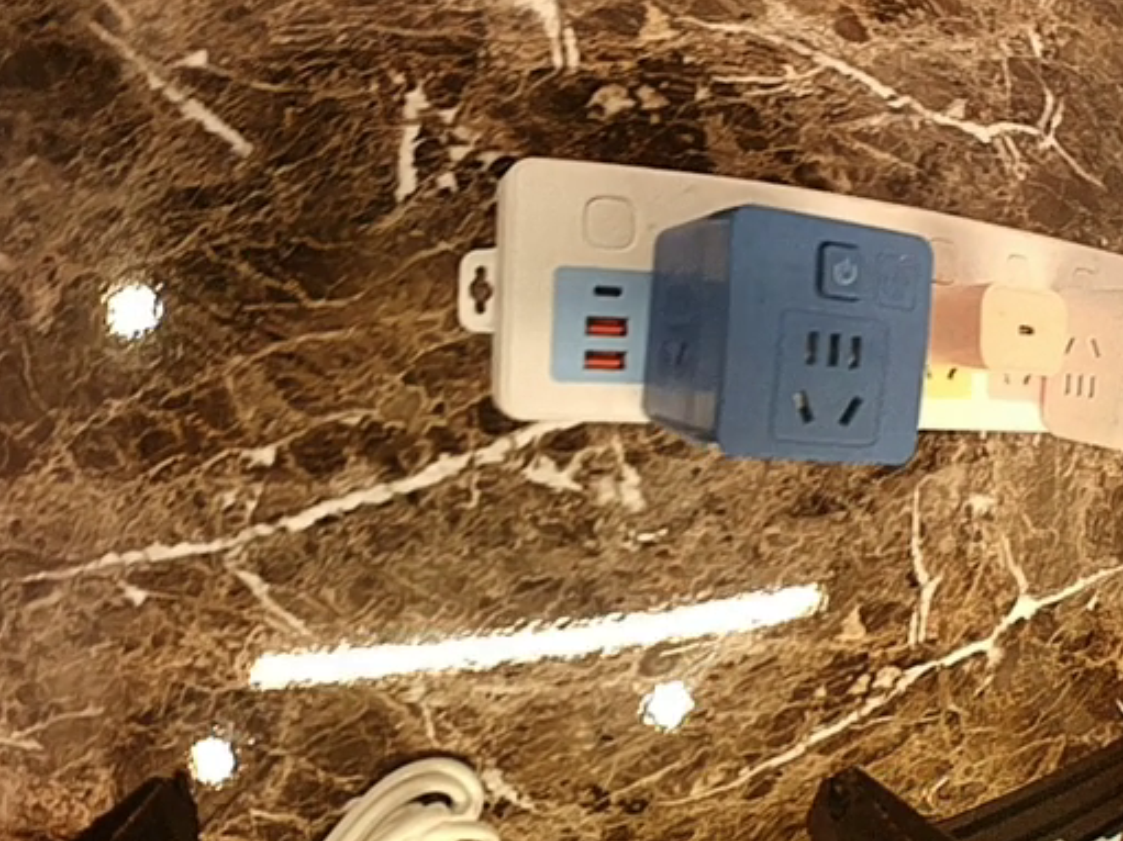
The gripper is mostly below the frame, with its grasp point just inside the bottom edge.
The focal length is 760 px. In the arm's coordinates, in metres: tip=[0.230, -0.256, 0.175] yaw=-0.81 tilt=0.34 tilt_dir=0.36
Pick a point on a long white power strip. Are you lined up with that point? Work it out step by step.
Long white power strip: pixel (570, 216)
Spot straight below the gripper: (441, 541)
Gap right in the image ≈ 0.038 m
Gap up in the image ≈ 0.103 m
Image right, in the arm's axes = (cos(yaw), sin(yaw)) = (cos(-0.81), sin(-0.81)) = (0.689, -0.724)
Image up, in the arm's axes = (-sin(yaw), cos(yaw)) = (0.724, 0.689)
Move = gap right × image right + gap up × image up = 0.038 × (0.689, -0.724) + 0.103 × (0.724, 0.689) = (0.101, 0.043) m
Target = tip + move = (0.230, -0.256) + (0.101, 0.043) = (0.331, -0.213) m
Distance to move = √(0.101² + 0.043²) = 0.110 m
Lined up (within 0.02 m)? 0.110 ≥ 0.02, so no
